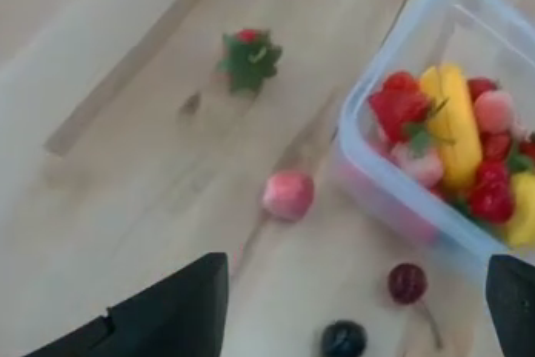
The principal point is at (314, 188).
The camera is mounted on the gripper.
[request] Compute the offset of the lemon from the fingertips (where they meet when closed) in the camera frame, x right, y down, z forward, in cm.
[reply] (11.9, 0.4, 18.7)
